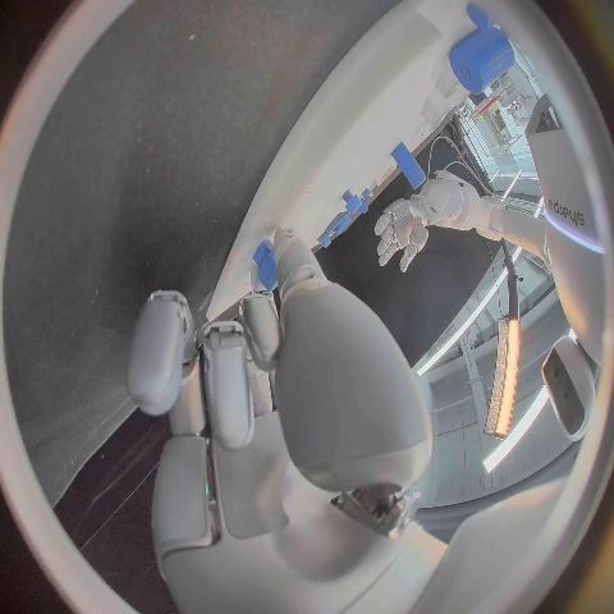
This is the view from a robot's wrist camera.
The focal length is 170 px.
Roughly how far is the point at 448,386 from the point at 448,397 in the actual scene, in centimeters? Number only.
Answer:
13.3
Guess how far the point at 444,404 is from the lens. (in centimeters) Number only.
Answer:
201.8
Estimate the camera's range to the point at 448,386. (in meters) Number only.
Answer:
2.048
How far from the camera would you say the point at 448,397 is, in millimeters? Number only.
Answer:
1999
